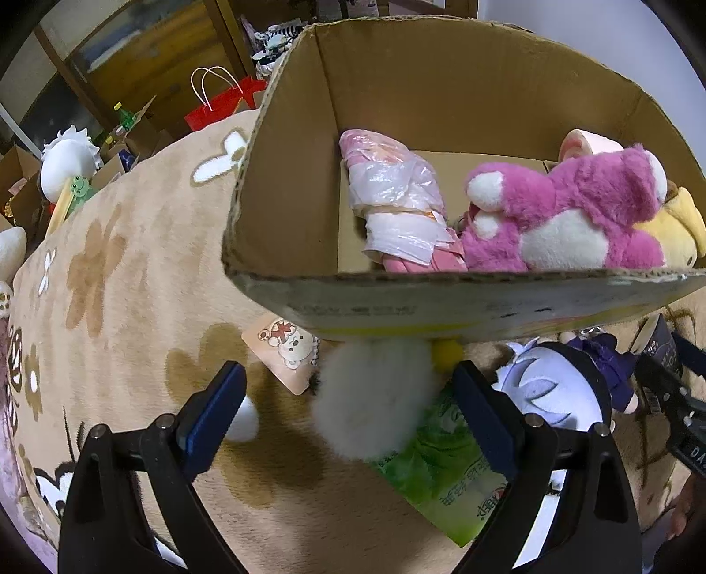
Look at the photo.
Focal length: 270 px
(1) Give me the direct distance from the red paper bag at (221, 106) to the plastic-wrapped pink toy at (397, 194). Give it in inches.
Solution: The direct distance between the red paper bag at (221, 106) and the plastic-wrapped pink toy at (397, 194) works out to 26.8 inches.
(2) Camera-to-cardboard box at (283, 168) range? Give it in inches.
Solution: The cardboard box at (283, 168) sits 2.8 inches from the camera.
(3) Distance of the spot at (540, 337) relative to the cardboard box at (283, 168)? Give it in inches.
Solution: Going straight from the cardboard box at (283, 168) to the spot at (540, 337) covers 5.8 inches.
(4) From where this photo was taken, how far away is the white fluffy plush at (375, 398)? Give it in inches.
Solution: Measured from the camera, the white fluffy plush at (375, 398) is 3.8 inches away.
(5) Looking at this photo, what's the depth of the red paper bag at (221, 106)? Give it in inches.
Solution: The distance from the camera to the red paper bag at (221, 106) is 20.5 inches.
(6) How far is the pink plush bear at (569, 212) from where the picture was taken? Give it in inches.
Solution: Measured from the camera, the pink plush bear at (569, 212) is 3.1 inches away.
